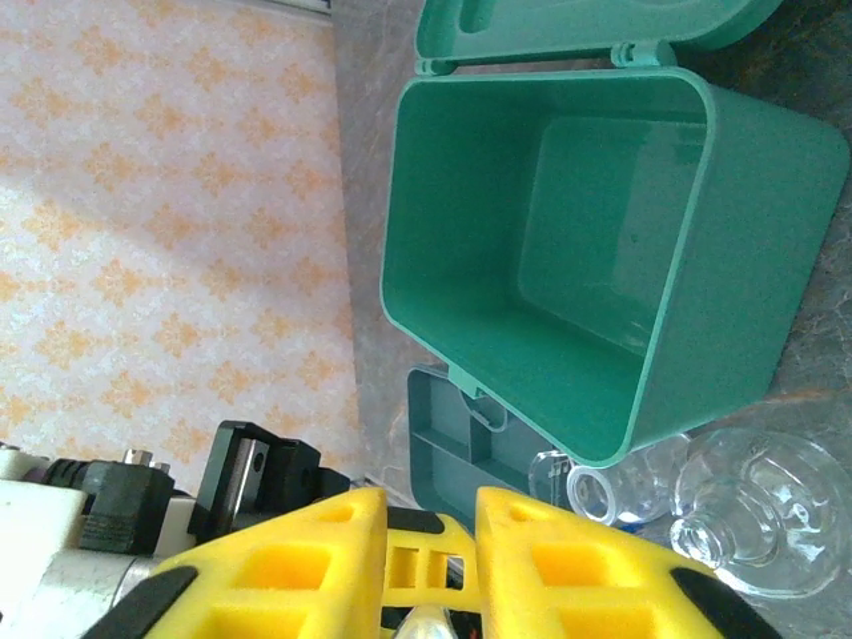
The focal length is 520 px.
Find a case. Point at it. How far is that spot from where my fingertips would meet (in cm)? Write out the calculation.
Where the fingertips would meet: at (433, 510), depth ≈ 9.3 cm
Case: at (599, 240), depth ≈ 35.5 cm
Ahead = object depth - fingertip depth = 35.5 - 9.3 = 26.2 cm
Right of the fingertips ≈ 11.4 cm
Down from the fingertips ≈ -8.6 cm
Straight-line distance = √(ahead² + right² + down²) = √(26.2² + 11.4² + (-8.6)²) = 29.8 cm
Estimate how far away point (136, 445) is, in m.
0.66
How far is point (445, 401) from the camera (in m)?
0.53
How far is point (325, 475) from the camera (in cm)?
19.2
